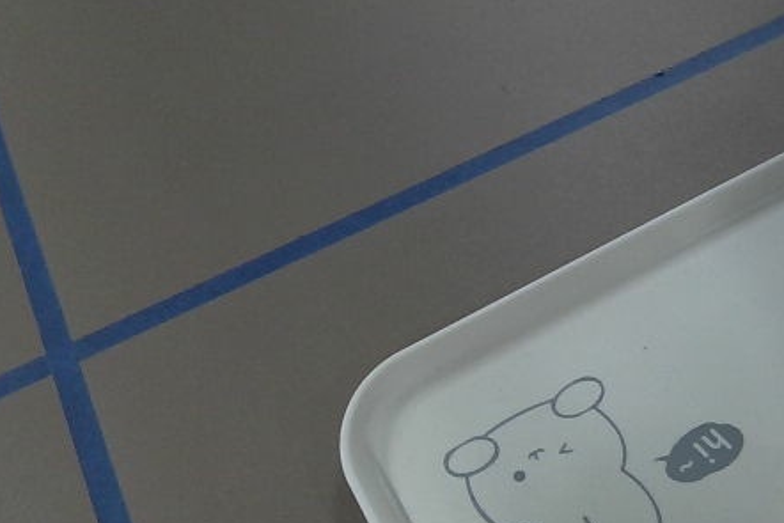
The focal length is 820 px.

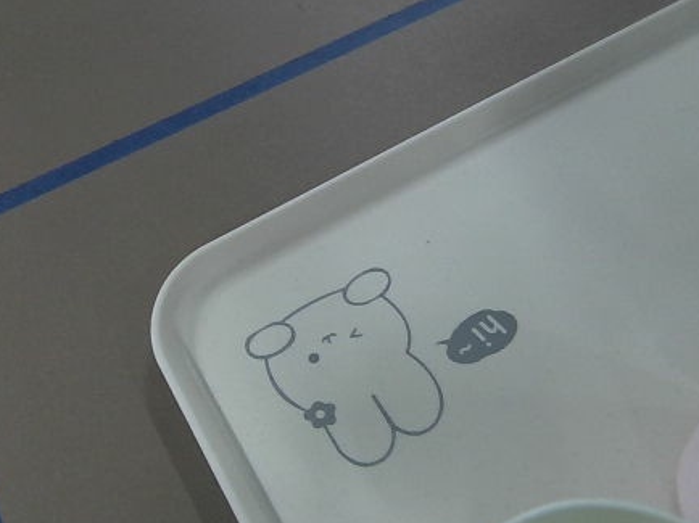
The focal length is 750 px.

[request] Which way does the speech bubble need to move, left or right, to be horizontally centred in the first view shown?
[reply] left
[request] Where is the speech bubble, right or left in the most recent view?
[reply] right
